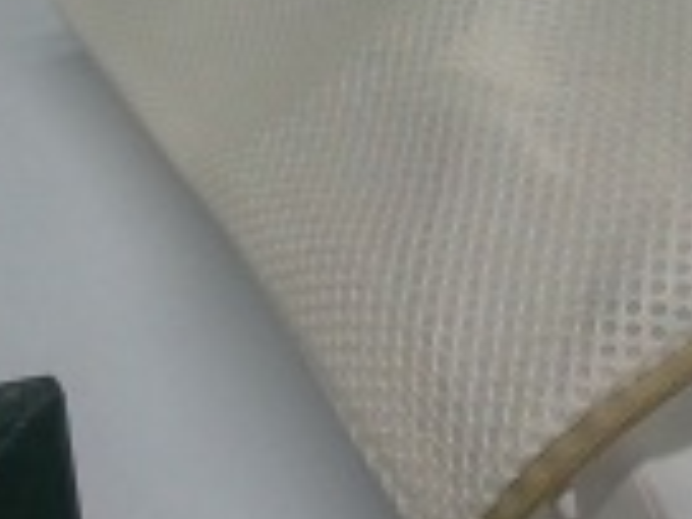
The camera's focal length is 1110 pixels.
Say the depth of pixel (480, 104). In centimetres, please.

23.2 cm.

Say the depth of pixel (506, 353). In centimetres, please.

19.0 cm.

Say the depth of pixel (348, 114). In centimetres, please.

25.4 cm.

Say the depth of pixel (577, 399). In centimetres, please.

17.8 cm.

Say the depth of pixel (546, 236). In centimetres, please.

20.1 cm.

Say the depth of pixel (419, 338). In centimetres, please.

20.4 cm.

